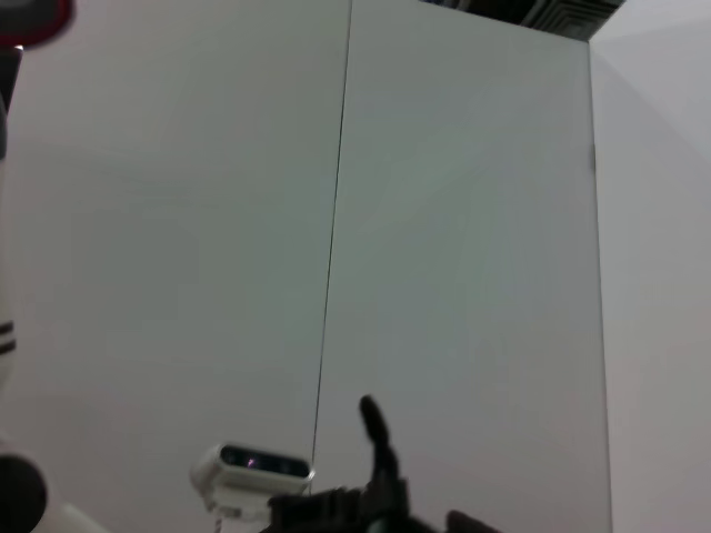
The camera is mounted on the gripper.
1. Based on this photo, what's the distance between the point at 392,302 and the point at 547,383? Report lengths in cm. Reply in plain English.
Going straight from the point at 392,302 to the point at 547,383 covers 23.8 cm.
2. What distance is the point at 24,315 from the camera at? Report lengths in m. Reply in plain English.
The range from the camera to the point at 24,315 is 0.722 m.
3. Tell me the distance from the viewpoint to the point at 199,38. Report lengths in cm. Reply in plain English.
Looking through the camera, the point at 199,38 is about 86.0 cm away.
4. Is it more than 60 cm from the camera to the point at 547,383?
Yes
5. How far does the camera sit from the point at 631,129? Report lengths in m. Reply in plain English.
From the viewpoint of this photo, the point at 631,129 is 0.920 m away.
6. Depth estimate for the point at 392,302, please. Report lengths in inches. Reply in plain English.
The distance from the camera to the point at 392,302 is 33.8 in.
